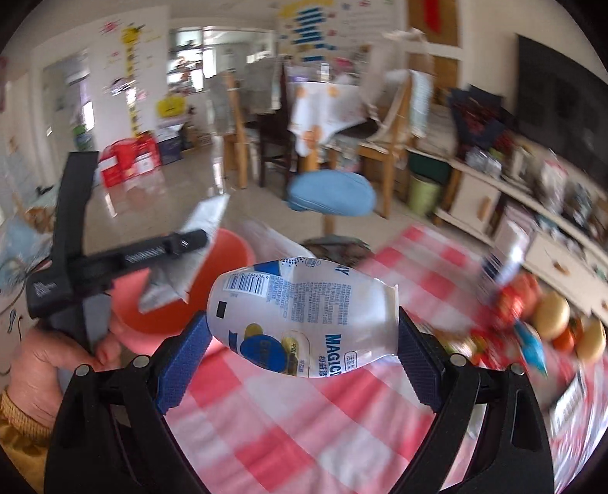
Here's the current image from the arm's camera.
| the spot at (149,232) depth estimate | 1.281m. |
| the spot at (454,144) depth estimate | 1.154m. |
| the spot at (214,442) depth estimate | 0.160m. |
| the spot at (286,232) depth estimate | 1.284m. |
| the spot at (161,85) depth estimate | 2.152m. |
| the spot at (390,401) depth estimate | 0.204m. |
